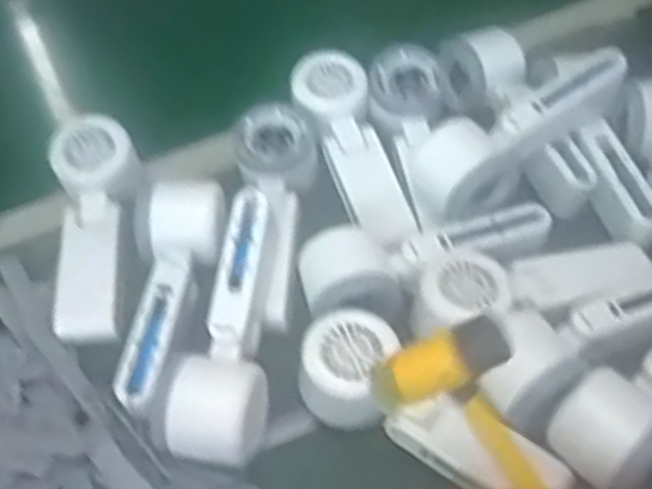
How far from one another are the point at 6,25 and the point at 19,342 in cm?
42.3

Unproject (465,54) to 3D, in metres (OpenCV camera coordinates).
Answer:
(0.106, -0.144, 0.598)

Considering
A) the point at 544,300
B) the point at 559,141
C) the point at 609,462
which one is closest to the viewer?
the point at 609,462

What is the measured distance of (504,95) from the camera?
23.57 inches

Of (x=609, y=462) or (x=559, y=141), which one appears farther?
(x=559, y=141)

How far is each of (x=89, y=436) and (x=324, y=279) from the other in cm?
17.0

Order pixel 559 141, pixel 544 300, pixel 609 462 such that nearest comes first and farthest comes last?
pixel 609 462 → pixel 544 300 → pixel 559 141

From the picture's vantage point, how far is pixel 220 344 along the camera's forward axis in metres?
0.46

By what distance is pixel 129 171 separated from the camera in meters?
0.56

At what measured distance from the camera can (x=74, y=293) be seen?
516 mm

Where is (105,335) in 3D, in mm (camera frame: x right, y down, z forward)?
(-141, 58, 506)

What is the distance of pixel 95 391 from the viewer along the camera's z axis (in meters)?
0.49

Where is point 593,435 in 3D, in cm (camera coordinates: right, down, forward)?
(14.6, 10.4, 43.2)

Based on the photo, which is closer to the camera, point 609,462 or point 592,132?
point 609,462

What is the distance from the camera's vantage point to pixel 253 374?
0.46m

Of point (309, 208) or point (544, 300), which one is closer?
point (544, 300)

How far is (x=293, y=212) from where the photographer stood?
546 millimetres

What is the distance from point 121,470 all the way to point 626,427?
281 mm

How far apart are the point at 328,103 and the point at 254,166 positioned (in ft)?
0.24

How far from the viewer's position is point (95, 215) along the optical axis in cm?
55.1

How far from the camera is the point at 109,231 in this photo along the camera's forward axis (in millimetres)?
545

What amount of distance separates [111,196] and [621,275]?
34.7 cm

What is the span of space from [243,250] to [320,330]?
0.07 metres
